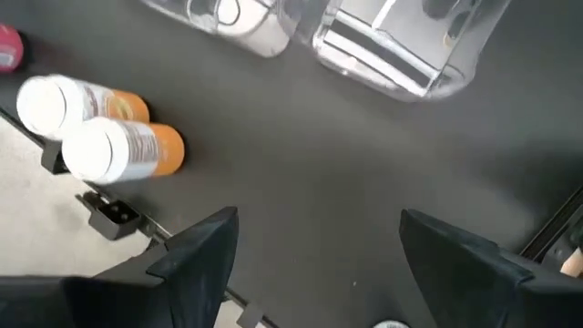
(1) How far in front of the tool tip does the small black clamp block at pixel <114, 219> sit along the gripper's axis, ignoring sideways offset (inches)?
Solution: 9.3
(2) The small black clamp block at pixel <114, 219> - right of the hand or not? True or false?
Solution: False.
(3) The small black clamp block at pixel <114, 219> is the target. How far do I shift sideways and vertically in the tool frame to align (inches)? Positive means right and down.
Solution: [-9.5, 5.6]
